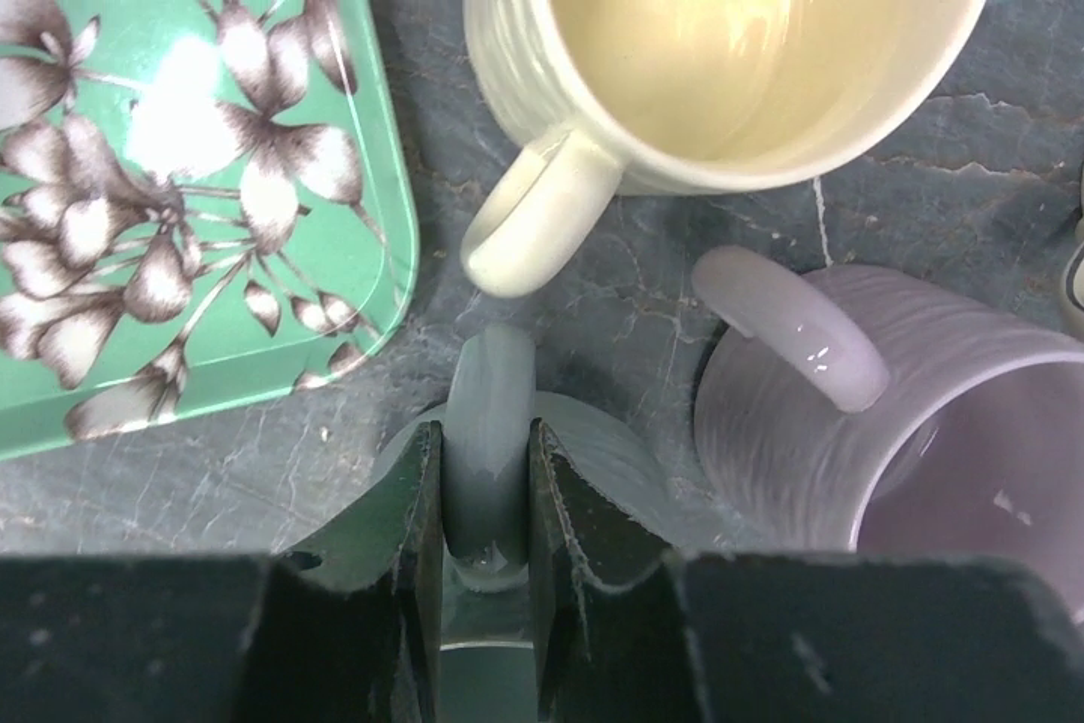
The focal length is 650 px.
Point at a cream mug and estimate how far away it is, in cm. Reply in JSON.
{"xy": [657, 97], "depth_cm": 20.0}
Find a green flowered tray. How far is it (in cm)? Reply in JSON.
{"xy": [139, 237], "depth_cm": 19.6}
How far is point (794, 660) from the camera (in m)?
0.03
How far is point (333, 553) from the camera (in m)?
0.08
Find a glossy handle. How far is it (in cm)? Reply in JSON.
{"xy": [777, 309], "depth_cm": 15.6}
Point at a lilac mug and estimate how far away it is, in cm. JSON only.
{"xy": [914, 425], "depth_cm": 15.1}
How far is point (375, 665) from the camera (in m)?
0.06
